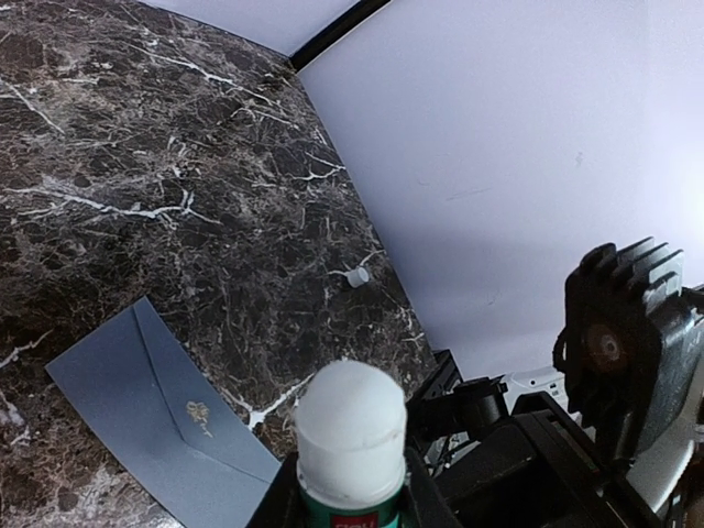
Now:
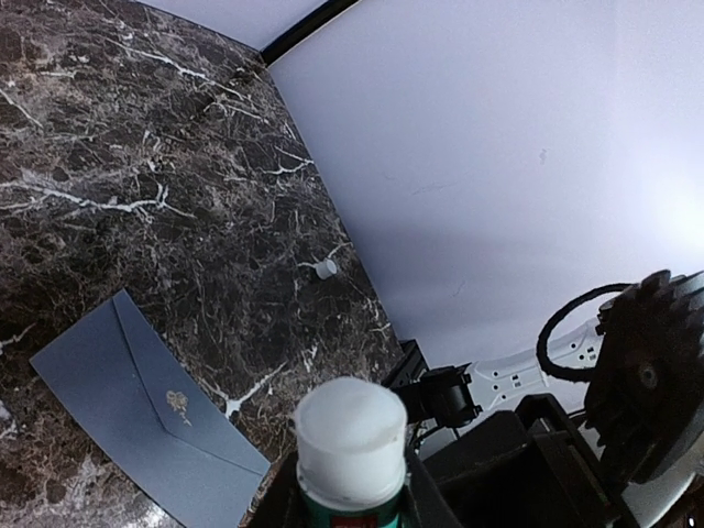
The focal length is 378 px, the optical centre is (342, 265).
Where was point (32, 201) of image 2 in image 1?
[52, 207]
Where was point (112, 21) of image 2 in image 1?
[136, 28]
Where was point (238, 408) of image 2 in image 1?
[262, 420]
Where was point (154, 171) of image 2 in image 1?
[179, 176]
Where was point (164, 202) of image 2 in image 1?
[189, 209]
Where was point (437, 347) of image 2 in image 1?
[472, 357]
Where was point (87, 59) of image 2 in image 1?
[110, 66]
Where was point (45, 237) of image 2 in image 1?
[65, 243]
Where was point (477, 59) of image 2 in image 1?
[509, 61]
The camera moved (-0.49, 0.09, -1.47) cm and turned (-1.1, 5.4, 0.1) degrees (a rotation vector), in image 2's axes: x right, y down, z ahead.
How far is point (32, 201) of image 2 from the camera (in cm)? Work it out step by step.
Match in image 1: (52, 207)
Lens distortion: too large to triangulate
Depth: about 23.5 cm
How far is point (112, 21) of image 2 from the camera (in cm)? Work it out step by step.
Match in image 1: (136, 28)
Lens distortion: too large to triangulate
Depth: about 37.4 cm
